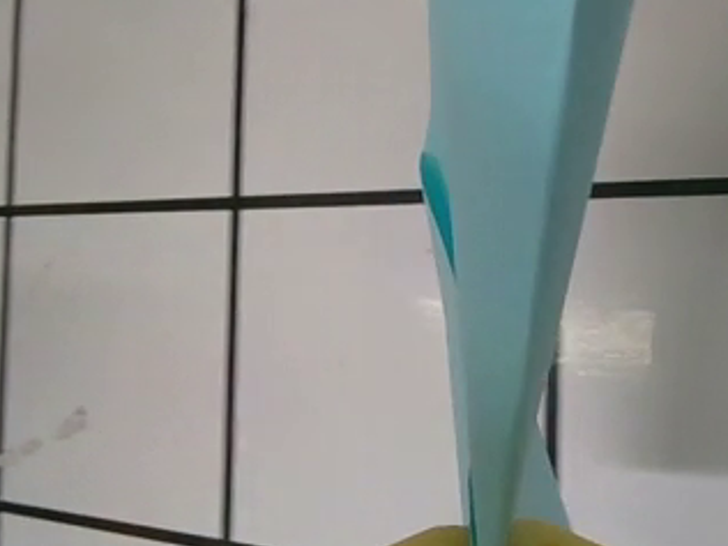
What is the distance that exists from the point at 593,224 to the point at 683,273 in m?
0.025

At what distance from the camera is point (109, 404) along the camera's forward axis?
0.299 metres

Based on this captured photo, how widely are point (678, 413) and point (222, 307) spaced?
13.6cm

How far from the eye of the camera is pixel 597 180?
215 mm

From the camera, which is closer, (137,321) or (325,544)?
(325,544)

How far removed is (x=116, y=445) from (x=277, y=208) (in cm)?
9.5

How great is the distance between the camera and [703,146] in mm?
201

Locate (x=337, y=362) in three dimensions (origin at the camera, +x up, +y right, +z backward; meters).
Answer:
(-0.025, -0.007, -0.254)

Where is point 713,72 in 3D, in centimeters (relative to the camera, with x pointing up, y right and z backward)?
(4.6, 8.0, -20.0)

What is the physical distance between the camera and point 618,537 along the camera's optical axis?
210 millimetres

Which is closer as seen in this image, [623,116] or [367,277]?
[623,116]

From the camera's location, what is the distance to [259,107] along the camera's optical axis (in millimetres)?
271

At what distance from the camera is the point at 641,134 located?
20.9 cm

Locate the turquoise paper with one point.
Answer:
[537, 26]

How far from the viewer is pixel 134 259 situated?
29.5 centimetres

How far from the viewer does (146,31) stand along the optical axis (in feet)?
0.969

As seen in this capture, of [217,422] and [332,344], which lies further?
[217,422]

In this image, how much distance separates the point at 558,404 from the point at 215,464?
109mm
